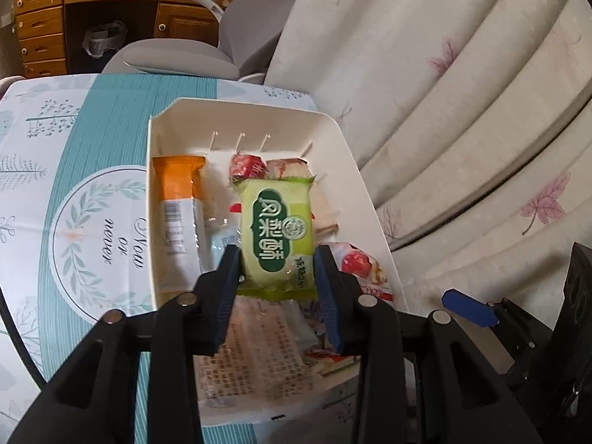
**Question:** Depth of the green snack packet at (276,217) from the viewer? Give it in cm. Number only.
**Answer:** 12.9

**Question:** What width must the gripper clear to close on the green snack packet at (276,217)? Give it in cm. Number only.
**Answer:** 3.7

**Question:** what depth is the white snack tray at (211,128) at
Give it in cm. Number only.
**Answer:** 31.0

